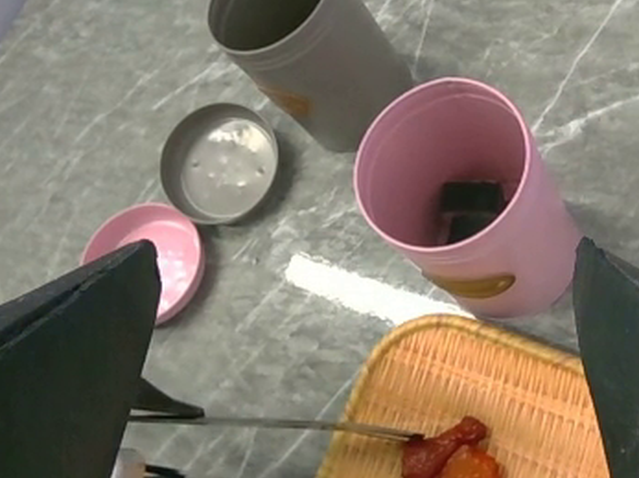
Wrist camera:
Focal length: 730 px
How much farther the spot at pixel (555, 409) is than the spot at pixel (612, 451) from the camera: 13.3in.
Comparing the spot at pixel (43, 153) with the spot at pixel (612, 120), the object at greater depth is the spot at pixel (43, 153).
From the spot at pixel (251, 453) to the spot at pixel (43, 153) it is 17.0in.
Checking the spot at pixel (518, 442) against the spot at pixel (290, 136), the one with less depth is the spot at pixel (518, 442).
